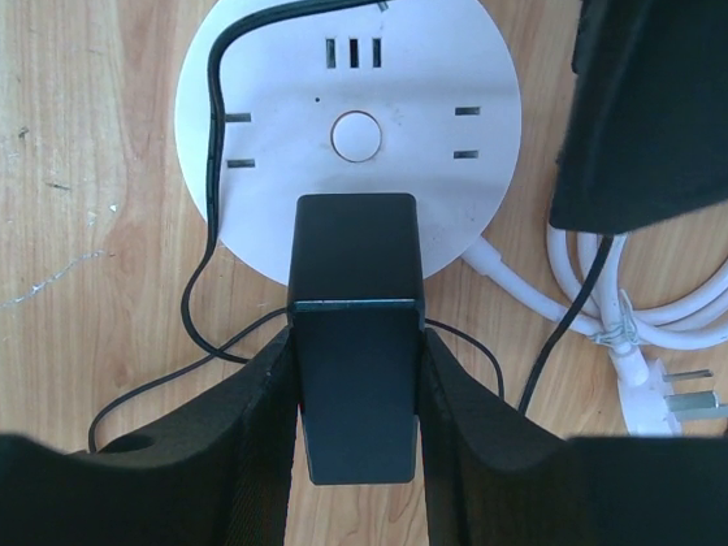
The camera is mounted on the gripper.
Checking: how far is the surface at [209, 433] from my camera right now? Estimated at 8.0 centimeters.
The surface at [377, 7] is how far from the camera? I'd say 14.9 centimeters.
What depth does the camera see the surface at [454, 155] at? 16.7 centimeters from the camera.
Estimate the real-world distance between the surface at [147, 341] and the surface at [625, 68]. It comes to 18.6 centimeters.
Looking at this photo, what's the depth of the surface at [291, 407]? That's 12.8 centimeters.
